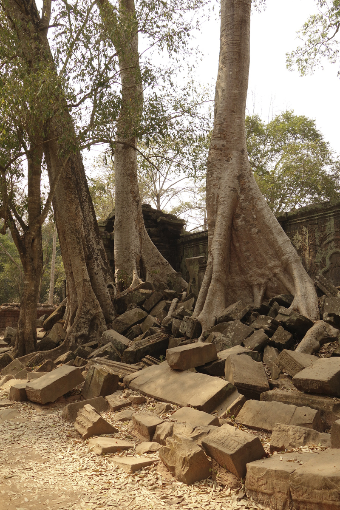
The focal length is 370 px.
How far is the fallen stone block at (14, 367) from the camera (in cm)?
520.3
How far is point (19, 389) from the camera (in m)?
3.850
